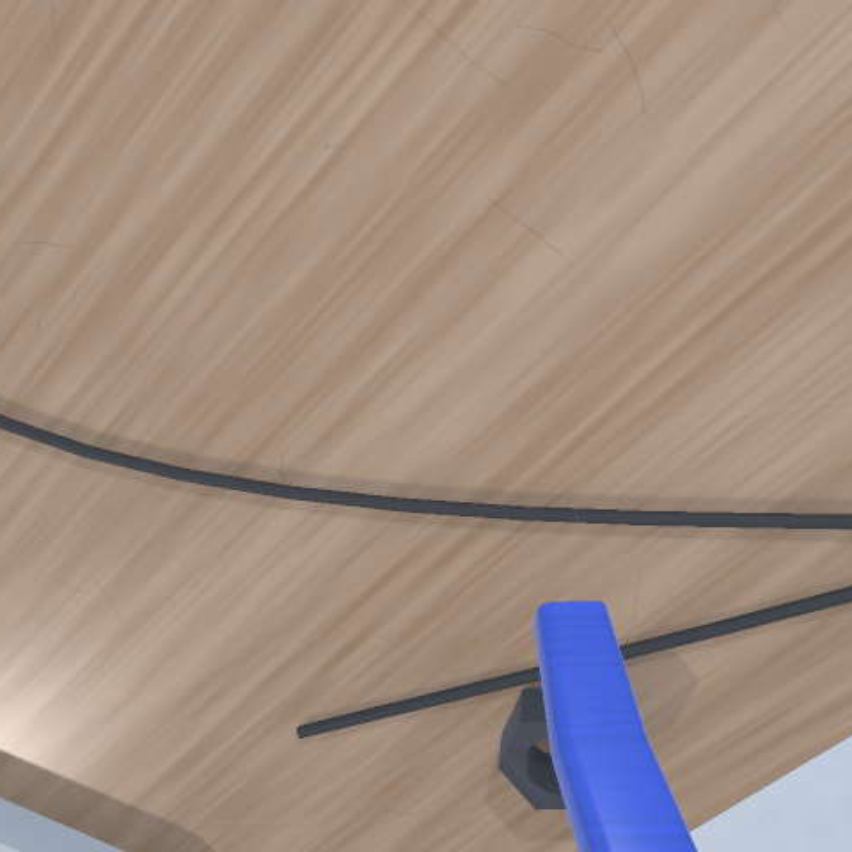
To be in line with the spot at <602, 252>, the fingertips should slide 67 millimeters to the right.
Taken left-right from the claw, the spot at <588, 307> is located 65 millimeters to the right.
The gripper's remaining advance to be level with the spot at <43, 568> is 63 millimeters.
The spot at <43, 568> is positioned to the gripper's left.
In the gripper's forward direction, the gap from the tips to the spot at <588, 307> measures 77 millimeters.
